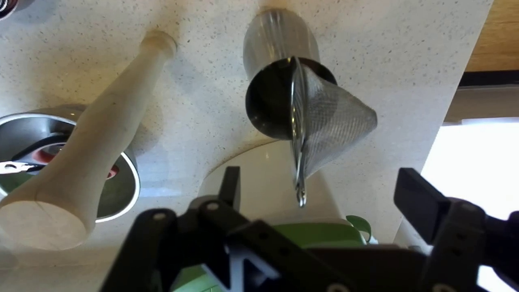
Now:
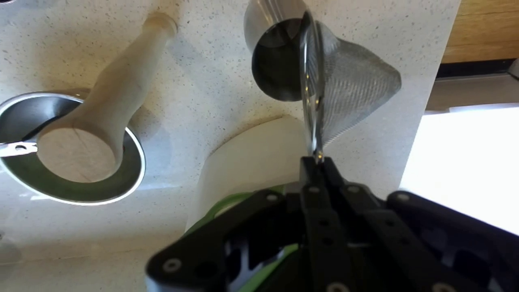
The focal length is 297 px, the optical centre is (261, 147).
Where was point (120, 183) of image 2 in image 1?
[115, 200]
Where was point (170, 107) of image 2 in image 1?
[168, 125]
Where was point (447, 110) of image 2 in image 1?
[460, 122]
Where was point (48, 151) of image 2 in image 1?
[9, 222]
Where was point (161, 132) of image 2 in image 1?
[159, 150]
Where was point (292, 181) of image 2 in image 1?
[291, 221]
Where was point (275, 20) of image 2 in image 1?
[276, 57]
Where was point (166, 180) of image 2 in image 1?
[163, 196]
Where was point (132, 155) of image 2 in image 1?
[126, 178]
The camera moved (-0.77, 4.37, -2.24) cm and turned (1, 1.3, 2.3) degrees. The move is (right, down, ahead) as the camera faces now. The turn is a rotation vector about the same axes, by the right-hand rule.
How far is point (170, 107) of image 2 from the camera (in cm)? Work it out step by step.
Same point in image 1: (168, 125)
Lens distortion: small
With the camera's turn undone = (168, 125) rotated by (-1, -1.3, -2.3) degrees = (160, 134)
Shift in y = 134 - 107 = 27 px
Pixels from centre = 134 - 147 = -13 px
Depth = (focal length · move down - pixels from centre · move ahead) / shift = (297 · 4.37 - (-13) · (-2.24)) / 27 = (1297.89 - 29.12) / 27 = 1268.77 / 27 = 47.0 cm
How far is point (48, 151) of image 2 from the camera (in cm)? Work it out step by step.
Same point in image 1: (9, 222)
Lens distortion: small
With the camera's turn undone = (9, 222) rotated by (-1, -1.3, -2.3) degrees = (-1, 240)
Shift in y = 240 - 151 = 89 px
Pixels from centre = 240 - 147 = 93 px
Depth = (focal length · move down - pixels from centre · move ahead) / shift = (297 · 4.37 - 93 · (-2.24)) / 89 = (1297.89 - (-208.32)) / 89 = 1506.21 / 89 = 16.9 cm
